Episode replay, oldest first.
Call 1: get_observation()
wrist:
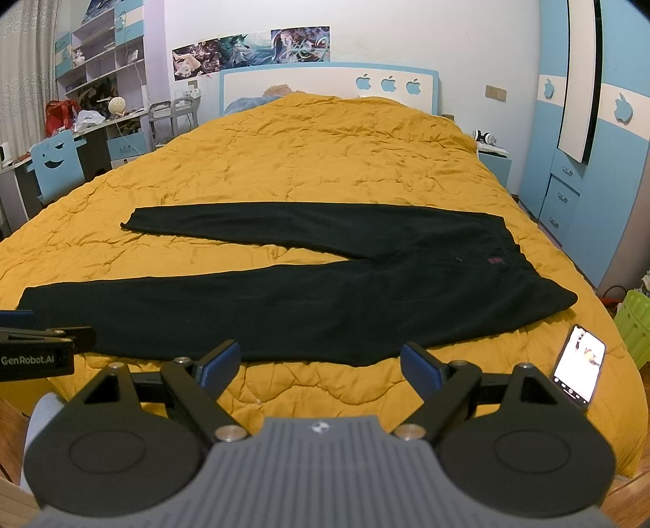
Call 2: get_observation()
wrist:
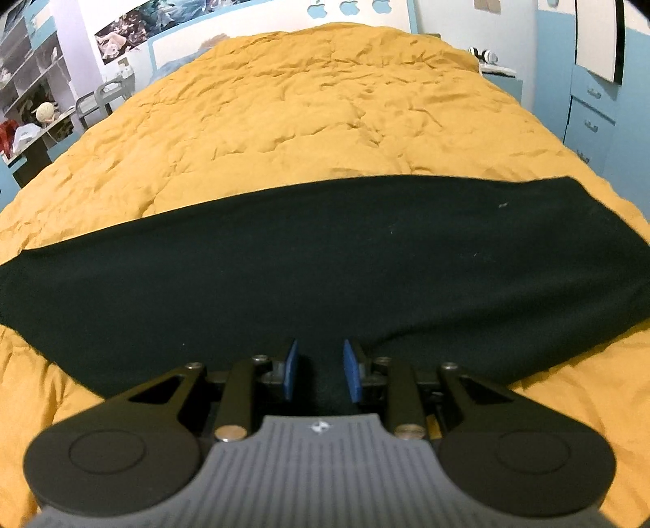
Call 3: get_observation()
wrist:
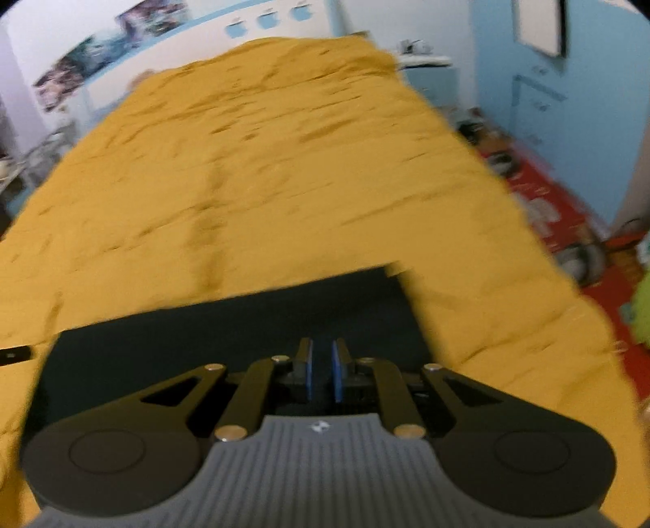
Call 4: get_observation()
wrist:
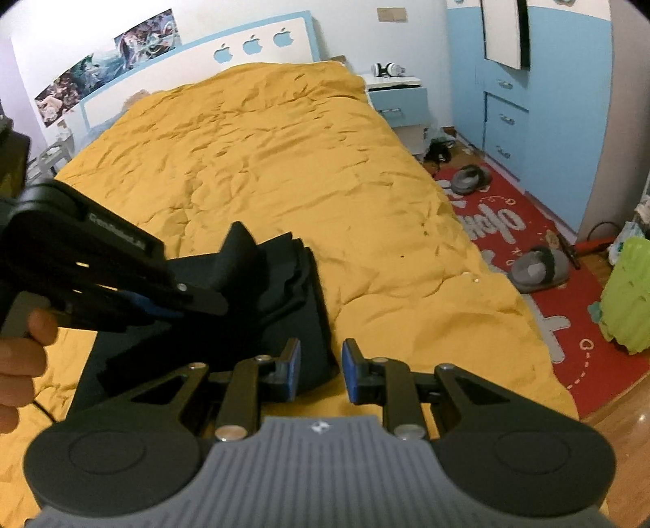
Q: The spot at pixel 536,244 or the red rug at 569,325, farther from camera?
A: the spot at pixel 536,244
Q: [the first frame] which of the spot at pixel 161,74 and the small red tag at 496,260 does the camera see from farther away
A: the spot at pixel 161,74
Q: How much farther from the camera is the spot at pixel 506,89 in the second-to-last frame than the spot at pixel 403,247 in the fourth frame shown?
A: 85.8cm
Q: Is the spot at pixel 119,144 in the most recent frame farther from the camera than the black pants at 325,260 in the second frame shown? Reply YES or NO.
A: YES
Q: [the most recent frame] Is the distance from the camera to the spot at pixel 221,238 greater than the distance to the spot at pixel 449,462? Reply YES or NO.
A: YES
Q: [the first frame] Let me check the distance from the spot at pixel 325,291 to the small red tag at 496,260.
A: 33.5cm
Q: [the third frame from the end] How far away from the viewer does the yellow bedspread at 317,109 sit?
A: 49.7cm
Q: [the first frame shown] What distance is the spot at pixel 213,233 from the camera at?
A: 57.6cm
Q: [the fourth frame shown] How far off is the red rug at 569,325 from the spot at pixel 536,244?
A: 40.0cm
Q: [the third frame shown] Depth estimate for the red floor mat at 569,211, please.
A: 95.5cm
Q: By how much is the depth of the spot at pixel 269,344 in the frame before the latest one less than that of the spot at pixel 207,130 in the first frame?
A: 112.8cm
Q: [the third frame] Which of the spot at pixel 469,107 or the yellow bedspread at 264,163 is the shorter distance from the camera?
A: the yellow bedspread at 264,163
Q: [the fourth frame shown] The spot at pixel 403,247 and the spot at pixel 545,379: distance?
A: 20.4cm
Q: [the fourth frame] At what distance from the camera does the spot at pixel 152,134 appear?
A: 104.6cm
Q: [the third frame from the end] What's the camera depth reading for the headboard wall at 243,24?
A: 125.1cm
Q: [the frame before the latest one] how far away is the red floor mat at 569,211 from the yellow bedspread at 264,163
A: 125.7cm
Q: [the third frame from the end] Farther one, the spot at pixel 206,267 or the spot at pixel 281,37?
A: the spot at pixel 281,37
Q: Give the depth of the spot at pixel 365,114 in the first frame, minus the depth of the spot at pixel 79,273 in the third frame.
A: 107.0cm
